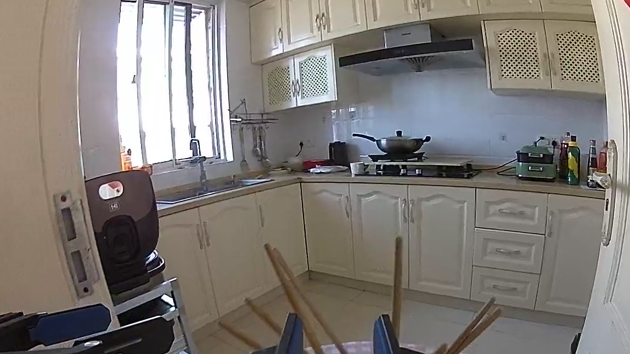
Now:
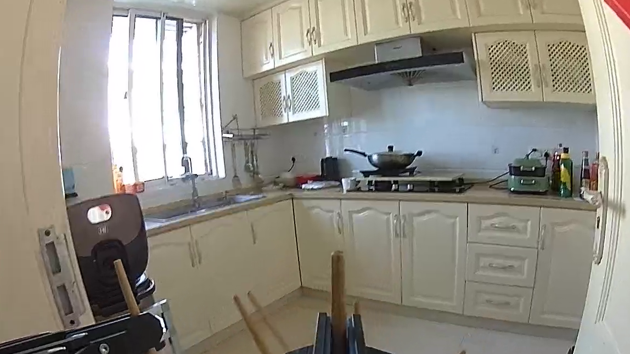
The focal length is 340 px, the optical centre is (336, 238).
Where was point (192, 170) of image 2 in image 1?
[201, 153]
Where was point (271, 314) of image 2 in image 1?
[279, 297]
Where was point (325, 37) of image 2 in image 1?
[334, 23]
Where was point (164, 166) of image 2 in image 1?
[172, 149]
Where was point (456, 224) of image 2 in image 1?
[464, 209]
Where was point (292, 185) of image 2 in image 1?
[300, 169]
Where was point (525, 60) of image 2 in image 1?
[534, 48]
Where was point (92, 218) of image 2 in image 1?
[103, 194]
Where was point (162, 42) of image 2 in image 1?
[171, 27]
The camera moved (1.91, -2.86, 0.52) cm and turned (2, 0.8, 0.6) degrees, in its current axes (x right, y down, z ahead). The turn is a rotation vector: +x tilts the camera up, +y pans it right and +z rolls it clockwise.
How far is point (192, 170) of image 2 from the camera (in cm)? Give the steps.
Same point in image 1: (201, 153)
Lens distortion: too large to triangulate
Depth: about 230.5 cm
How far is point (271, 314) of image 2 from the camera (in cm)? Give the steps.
Same point in image 1: (279, 297)
Lens distortion: small
Without the rotation = (279, 297) rotated by (-2, -0.8, -0.6) degrees = (274, 310)
Shift in y = 310 - 314 = -4 px, too small to triangulate
Depth: about 224.6 cm
